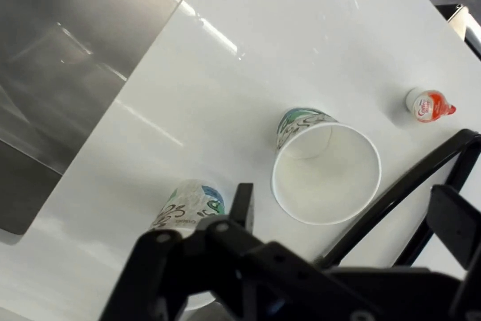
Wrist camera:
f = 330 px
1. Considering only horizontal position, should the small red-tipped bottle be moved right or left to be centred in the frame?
Left.
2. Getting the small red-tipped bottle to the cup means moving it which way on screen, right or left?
Left.
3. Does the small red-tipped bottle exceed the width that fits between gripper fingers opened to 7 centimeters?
No.
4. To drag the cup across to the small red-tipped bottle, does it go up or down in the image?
Up.
